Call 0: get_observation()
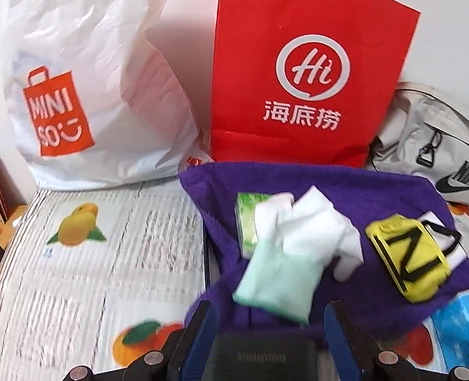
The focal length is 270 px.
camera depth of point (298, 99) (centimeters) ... 30.2
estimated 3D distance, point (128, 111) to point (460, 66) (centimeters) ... 56.7
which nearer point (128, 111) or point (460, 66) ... point (128, 111)
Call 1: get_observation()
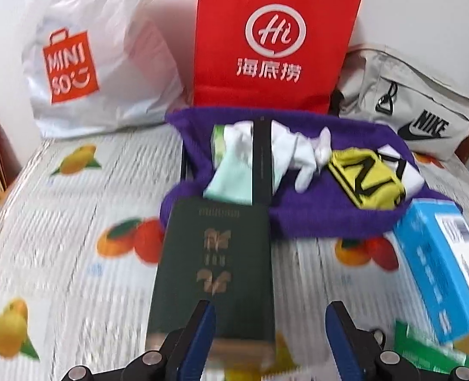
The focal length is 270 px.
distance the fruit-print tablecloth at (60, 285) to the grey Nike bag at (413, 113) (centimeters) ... 56.7
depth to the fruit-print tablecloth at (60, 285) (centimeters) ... 20.2
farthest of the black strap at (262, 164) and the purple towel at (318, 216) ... black strap
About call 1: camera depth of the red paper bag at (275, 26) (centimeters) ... 32.6
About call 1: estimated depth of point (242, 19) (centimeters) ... 32.0
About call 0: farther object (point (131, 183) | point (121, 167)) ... point (131, 183)
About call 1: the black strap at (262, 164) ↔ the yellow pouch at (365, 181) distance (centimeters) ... 13.3
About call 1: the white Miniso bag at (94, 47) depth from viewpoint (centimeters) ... 25.6
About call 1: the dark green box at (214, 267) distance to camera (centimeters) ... 16.4
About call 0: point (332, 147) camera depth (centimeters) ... 34.4
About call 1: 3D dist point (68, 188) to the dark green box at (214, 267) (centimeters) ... 24.7
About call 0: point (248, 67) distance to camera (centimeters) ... 28.3
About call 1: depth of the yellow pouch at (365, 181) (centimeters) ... 30.0
